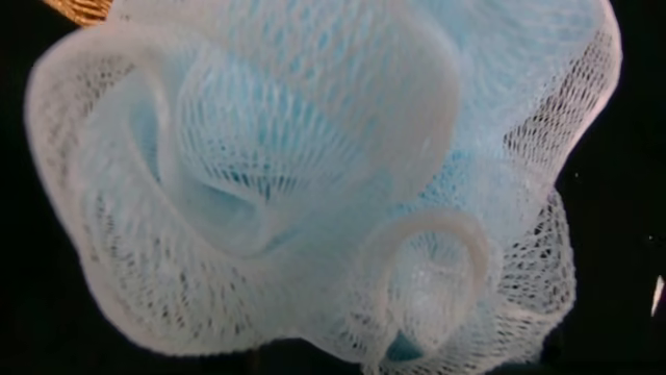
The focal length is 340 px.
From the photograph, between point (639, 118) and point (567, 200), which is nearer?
point (567, 200)

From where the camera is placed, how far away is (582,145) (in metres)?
0.17

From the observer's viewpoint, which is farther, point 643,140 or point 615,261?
point 643,140

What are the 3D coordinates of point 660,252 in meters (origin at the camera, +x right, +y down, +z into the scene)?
(0.157, 0.031, 0.157)

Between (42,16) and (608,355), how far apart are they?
0.30 m

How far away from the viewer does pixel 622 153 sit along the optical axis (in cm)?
17.5

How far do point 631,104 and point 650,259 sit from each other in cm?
8.8

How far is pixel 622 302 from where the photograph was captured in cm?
14.7

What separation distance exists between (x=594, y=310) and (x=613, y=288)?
0.59 inches

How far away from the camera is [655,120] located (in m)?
0.18

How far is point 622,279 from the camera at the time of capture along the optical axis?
151mm

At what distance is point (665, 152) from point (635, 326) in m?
0.10

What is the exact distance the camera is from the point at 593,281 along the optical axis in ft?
0.49

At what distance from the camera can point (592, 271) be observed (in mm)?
151

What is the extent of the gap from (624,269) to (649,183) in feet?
0.17

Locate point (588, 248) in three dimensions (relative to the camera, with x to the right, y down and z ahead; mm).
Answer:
(122, 29, 154)

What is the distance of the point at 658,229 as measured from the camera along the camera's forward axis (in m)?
0.16

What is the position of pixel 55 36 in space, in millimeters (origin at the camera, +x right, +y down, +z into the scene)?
(-128, -70, 157)

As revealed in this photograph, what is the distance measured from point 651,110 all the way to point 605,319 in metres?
0.12

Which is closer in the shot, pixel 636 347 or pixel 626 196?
pixel 636 347

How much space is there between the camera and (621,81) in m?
0.19
